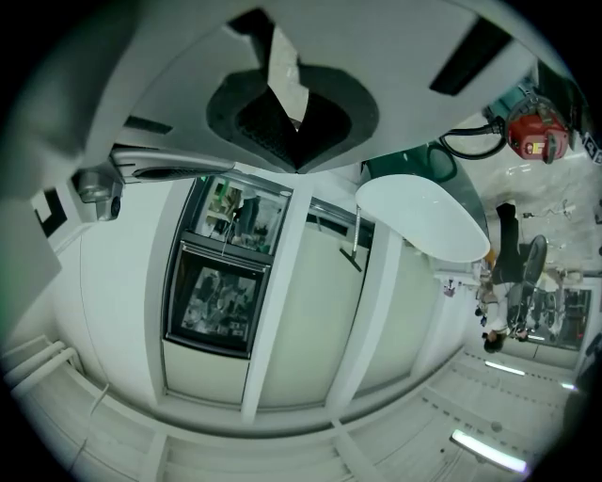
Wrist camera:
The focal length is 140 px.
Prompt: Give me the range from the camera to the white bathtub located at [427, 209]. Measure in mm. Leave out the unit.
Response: 1048

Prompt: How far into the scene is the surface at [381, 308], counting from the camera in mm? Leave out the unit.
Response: 1108

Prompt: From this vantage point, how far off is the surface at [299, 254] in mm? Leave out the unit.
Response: 1089

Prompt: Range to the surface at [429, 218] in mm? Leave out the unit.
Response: 1055

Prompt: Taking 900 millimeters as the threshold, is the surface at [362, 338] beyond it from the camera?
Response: yes

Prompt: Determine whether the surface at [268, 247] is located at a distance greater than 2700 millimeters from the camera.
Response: no

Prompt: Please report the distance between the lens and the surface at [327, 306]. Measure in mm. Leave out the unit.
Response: 1156

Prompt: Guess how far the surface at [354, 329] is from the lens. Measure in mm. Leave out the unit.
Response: 1203

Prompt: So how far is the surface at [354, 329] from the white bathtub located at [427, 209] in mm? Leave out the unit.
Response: 1349

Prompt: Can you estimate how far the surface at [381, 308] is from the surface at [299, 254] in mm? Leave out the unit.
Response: 889

